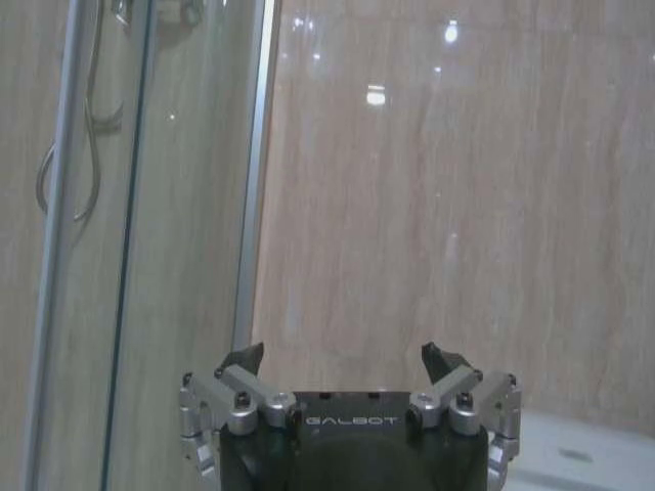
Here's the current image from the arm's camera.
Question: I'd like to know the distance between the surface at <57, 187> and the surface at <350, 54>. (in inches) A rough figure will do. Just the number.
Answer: 24

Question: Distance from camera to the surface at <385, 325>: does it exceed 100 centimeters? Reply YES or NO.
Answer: NO.

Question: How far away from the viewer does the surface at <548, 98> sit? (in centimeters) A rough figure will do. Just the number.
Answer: 69

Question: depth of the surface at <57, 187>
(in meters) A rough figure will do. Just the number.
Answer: 0.34

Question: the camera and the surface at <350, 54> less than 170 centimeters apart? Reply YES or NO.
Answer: YES.

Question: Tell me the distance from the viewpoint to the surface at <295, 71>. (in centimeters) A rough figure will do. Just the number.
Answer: 78

